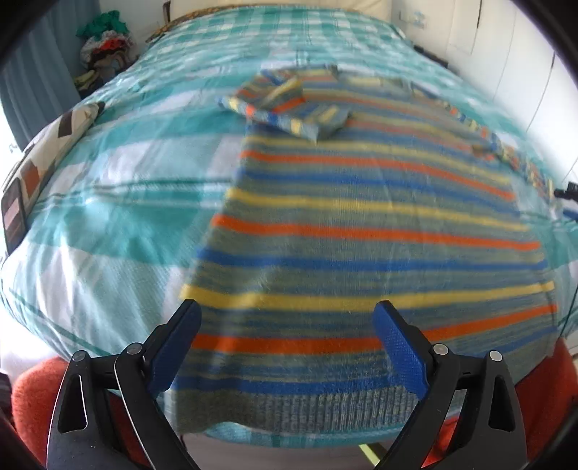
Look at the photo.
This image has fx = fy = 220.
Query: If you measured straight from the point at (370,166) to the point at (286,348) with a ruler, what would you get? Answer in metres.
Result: 0.171 m
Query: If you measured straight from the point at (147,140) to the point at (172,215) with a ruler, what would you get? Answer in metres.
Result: 0.164 m
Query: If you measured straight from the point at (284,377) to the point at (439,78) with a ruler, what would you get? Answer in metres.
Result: 0.834 m
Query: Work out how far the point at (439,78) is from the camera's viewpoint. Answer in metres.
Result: 0.439 m
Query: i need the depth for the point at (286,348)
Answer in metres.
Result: 0.115 m
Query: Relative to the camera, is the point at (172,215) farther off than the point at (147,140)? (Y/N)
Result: N
